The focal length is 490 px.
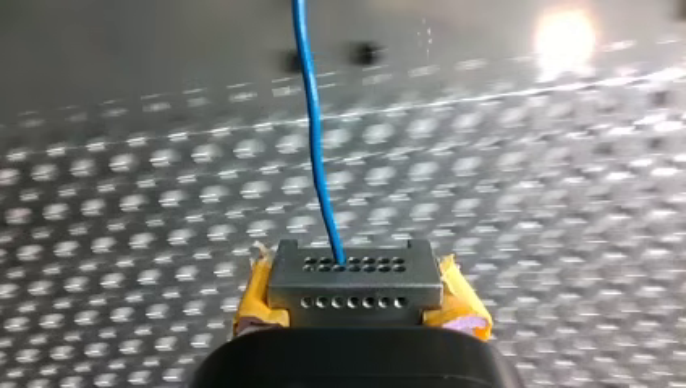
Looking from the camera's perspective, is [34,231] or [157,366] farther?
[157,366]

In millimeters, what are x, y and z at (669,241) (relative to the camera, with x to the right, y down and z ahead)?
(152, 16, 230)

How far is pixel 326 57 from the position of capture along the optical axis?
0.21 metres

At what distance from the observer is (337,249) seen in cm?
12.9

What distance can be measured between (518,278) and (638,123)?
8.7 centimetres

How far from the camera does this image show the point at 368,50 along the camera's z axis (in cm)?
20.7

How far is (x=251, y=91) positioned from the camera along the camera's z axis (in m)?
0.22

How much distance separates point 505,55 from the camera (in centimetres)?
20.5

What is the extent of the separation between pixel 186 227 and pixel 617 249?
0.680ft

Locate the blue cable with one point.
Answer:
(317, 162)

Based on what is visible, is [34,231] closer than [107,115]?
No

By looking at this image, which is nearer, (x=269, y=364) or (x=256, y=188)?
(x=269, y=364)

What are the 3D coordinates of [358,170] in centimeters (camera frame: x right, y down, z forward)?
(0.6, -1.7, 22.6)

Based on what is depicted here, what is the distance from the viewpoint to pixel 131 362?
0.877ft

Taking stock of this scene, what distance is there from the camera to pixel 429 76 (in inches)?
8.26

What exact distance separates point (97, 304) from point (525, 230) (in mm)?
220

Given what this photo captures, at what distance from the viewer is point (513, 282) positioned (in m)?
0.24

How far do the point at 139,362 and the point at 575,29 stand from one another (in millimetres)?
268
